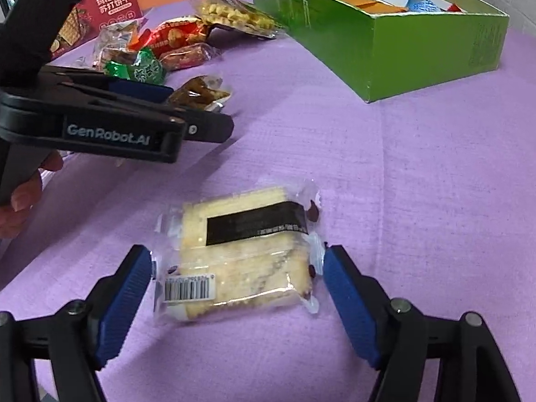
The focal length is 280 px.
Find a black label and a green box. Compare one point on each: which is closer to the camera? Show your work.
Black label: at (287, 215), depth ≈ 12.7 cm
Green box: at (396, 52), depth ≈ 15.0 cm
Depths: 12.7 < 15.0
Closer: black label
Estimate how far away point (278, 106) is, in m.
0.199
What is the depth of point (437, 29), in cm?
13.9
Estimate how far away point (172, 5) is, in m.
0.461
